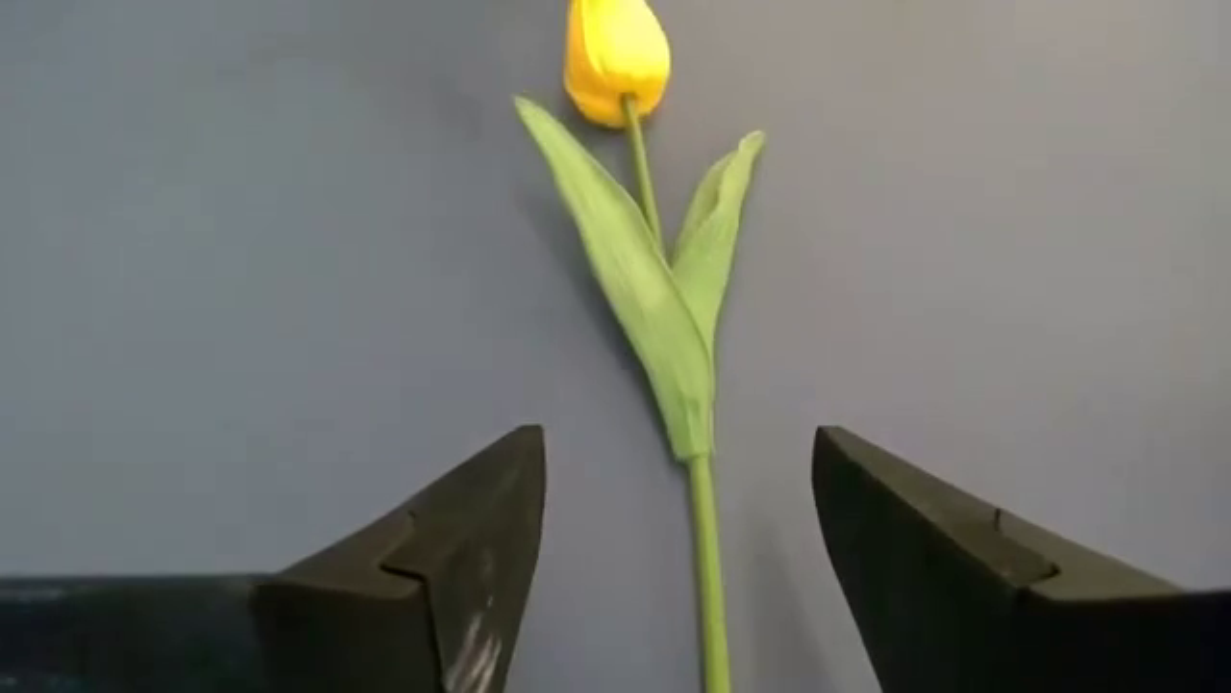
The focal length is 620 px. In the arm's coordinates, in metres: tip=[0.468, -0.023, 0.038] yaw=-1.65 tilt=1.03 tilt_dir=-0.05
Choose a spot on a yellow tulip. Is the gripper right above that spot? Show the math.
Yellow tulip: at (618, 56)
Going straight down, the gripper lands at: (682, 531)
Gap right in the picture ≈ -0.012 m
Gap up in the picture ≈ 0.129 m
Picture right, in the arm's axes = (cos(yaw), sin(yaw)) = (cos(-1.65), sin(-1.65)) = (-0.079, -0.997)
Picture up, in the arm's axes = (-sin(yaw), cos(yaw)) = (0.997, -0.079)
Move = gap right · picture right + gap up · picture up = -0.012 · (-0.079, -0.997) + 0.129 · (0.997, -0.079) = (0.130, 0.002) m
New position = tip + move = (0.468, -0.023) + (0.130, 0.002) = (0.598, -0.021) m
Distance to move = √(0.130² + 0.002²) = 0.130 m
Lined up (within 0.02 m)? 0.130 ≥ 0.02, so no
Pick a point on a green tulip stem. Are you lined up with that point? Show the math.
Green tulip stem: at (629, 99)
Going straight down, the gripper lands at: (682, 531)
Gap right in the picture ≈ -0.009 m
Gap up in the picture ≈ 0.126 m
Picture right, in the arm's axes = (cos(yaw), sin(yaw)) = (cos(-1.65), sin(-1.65)) = (-0.079, -0.997)
Picture up, in the arm's axes = (-sin(yaw), cos(yaw)) = (0.997, -0.079)
Move = gap right · picture right + gap up · picture up = -0.009 · (-0.079, -0.997) + 0.126 · (0.997, -0.079) = (0.126, -0.001) m
New position = tip + move = (0.468, -0.023) + (0.126, -0.001) = (0.594, -0.024) m
Distance to move = √(0.126² + (-0.001)²) = 0.126 m
Lined up (within 0.02 m)? 0.126 ≥ 0.02, so no
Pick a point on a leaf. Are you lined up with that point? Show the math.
Leaf: at (626, 258)
Going straight down, the gripper lands at: (682, 531)
Gap right in the picture ≈ -0.011 m
Gap up in the picture ≈ 0.063 m
Picture right, in the arm's axes = (cos(yaw), sin(yaw)) = (cos(-1.65), sin(-1.65)) = (-0.079, -0.997)
Picture up, in the arm's axes = (-sin(yaw), cos(yaw)) = (0.997, -0.079)
Move = gap right · picture right + gap up · picture up = -0.011 · (-0.079, -0.997) + 0.063 · (0.997, -0.079) = (0.064, 0.006) m
New position = tip + move = (0.468, -0.023) + (0.064, 0.006) = (0.532, -0.017) m
Distance to move = √(0.064² + 0.006²) = 0.064 m
Lined up (within 0.02 m)? 0.064 ≥ 0.02, so no
